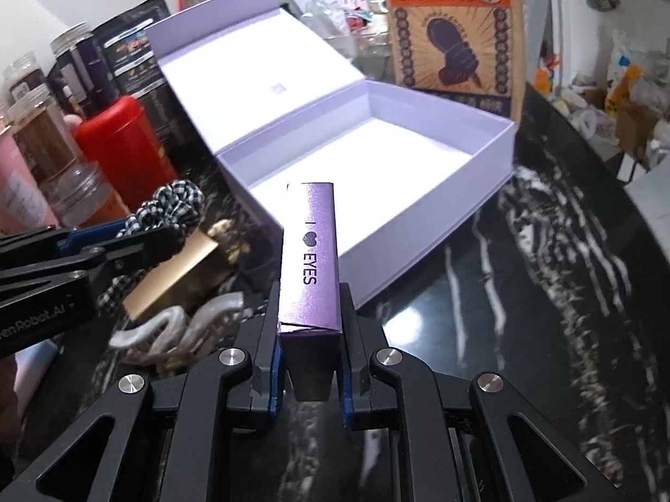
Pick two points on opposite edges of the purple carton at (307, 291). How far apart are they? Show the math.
Physical span: about 1.4 cm
Edges: (279, 291), (338, 291)
Apparent span = 338 - 279 = 59 px
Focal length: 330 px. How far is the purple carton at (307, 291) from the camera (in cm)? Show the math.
Depth = focal length * physical span / apparent span = 330 * 1.4 / 59 = 7.8 cm
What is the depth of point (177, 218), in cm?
17.4
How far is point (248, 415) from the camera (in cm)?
6.2
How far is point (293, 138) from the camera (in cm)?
40.1
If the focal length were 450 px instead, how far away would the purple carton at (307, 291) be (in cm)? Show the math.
Depth = focal length * physical span / apparent span = 450 * 1.4 / 59 = 10.7 cm
